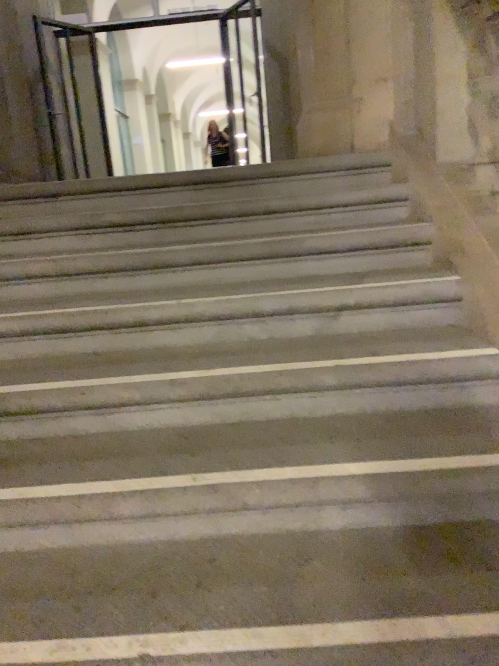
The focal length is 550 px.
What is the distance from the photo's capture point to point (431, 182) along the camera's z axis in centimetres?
209

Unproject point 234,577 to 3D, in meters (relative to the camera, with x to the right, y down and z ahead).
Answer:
(-0.03, 0.53, 1.16)

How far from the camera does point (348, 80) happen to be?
8.50 ft

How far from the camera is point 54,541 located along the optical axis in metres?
1.31

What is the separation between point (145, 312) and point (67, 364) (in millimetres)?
305

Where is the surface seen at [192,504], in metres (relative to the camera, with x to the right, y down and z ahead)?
(-0.13, 0.42, 1.28)

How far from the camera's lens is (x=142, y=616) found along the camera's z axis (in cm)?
107

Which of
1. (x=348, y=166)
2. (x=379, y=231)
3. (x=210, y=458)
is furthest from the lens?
(x=348, y=166)

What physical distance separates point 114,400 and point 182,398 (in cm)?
21

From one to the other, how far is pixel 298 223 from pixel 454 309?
78 cm

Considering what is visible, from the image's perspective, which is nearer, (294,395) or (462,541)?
(462,541)

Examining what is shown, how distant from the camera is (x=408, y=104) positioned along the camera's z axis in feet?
8.07

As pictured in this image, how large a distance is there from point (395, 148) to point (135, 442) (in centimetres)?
170

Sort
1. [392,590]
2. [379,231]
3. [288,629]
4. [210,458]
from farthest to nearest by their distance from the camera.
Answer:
[379,231] → [210,458] → [392,590] → [288,629]

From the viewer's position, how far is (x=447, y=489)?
124cm

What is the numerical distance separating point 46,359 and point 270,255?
2.99ft

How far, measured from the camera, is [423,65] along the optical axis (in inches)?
83.2

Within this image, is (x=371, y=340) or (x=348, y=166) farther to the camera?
(x=348, y=166)

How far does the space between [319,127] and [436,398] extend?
70.9 inches

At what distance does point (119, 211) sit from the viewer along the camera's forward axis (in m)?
2.47

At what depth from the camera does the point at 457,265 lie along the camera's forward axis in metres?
1.79

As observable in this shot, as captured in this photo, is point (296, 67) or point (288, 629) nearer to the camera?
point (288, 629)

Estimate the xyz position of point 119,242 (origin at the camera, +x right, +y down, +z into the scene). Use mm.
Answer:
(-520, -338, 2223)
